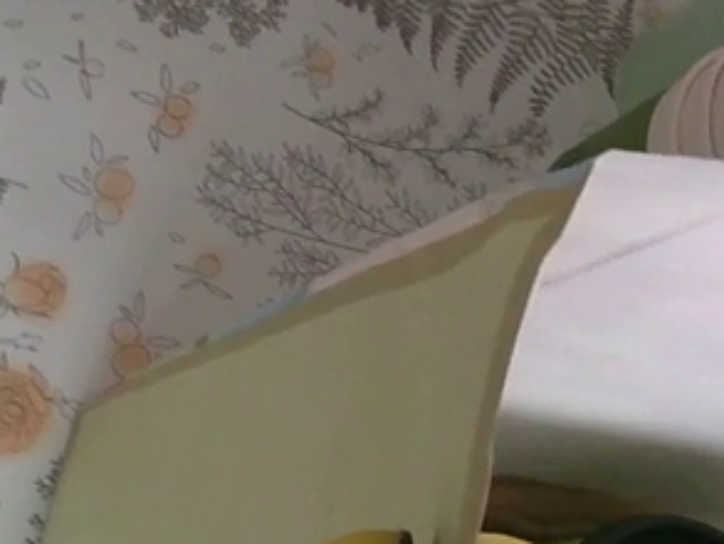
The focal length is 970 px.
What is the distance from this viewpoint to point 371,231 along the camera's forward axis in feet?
1.23

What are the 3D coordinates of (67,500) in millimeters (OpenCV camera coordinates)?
(-86, 67, 290)

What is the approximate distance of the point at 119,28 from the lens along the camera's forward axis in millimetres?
346

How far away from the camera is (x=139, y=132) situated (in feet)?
1.13

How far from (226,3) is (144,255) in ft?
0.34

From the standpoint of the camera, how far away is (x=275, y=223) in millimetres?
359

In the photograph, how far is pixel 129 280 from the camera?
335 mm

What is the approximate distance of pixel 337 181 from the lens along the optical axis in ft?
1.22

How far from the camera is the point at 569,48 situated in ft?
1.41

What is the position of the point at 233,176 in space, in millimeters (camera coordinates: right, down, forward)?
(-47, -35, 355)

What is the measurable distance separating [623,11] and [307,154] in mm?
182

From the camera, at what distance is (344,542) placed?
0.09 m

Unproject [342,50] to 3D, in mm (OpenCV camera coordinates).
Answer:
(-8, -88, 382)

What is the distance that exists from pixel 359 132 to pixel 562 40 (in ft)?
0.38

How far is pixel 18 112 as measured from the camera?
0.33 metres

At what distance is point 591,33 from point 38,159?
0.25 m
